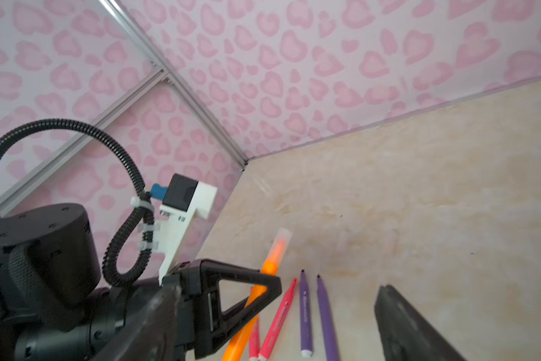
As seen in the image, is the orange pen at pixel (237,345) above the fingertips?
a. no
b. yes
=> a. no
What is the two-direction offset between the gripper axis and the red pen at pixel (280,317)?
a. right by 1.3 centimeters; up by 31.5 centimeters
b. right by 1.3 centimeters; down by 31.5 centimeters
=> b. right by 1.3 centimeters; down by 31.5 centimeters
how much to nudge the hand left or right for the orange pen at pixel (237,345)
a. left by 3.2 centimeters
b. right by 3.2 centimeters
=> a. left by 3.2 centimeters
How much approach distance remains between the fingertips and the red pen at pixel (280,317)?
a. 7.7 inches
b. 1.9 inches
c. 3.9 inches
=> a. 7.7 inches
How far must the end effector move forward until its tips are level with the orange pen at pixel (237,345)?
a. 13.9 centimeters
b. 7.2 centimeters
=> b. 7.2 centimeters
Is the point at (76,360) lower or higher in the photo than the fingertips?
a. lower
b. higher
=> a. lower
